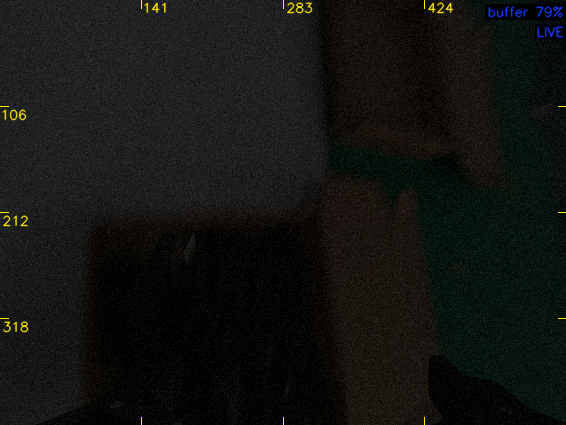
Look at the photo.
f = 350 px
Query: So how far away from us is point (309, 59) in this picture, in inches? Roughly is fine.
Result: 17
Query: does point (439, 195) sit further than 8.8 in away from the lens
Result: Yep.
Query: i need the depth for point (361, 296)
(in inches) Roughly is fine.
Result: 15
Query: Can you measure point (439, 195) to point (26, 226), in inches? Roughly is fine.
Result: 20
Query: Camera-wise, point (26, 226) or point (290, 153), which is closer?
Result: point (26, 226)
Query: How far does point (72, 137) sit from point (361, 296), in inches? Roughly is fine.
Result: 12
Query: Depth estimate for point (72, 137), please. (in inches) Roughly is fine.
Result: 11
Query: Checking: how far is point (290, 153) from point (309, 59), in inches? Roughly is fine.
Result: 5
